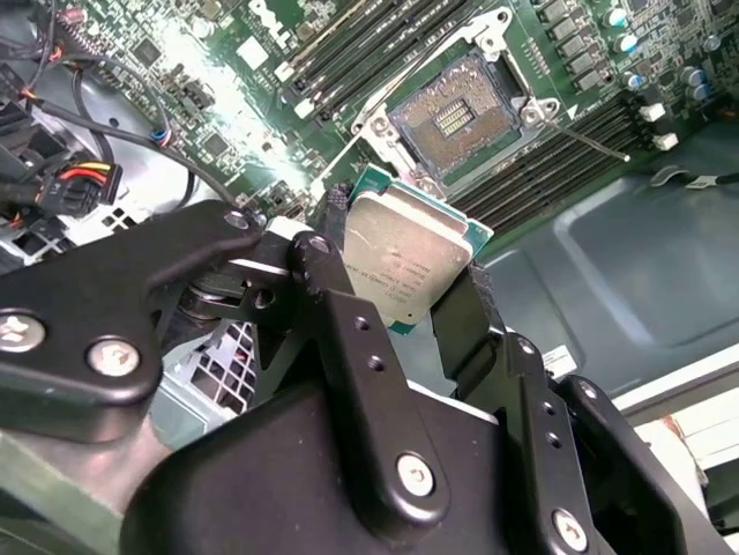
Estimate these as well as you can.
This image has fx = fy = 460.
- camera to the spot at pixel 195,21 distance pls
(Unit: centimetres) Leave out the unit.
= 23.8
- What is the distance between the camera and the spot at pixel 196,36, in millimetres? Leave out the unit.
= 242
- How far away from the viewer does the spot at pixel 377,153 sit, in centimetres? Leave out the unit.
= 27.4
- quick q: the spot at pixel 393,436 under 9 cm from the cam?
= yes
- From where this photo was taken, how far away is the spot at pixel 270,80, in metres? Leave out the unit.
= 0.253
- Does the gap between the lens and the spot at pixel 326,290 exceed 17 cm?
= no
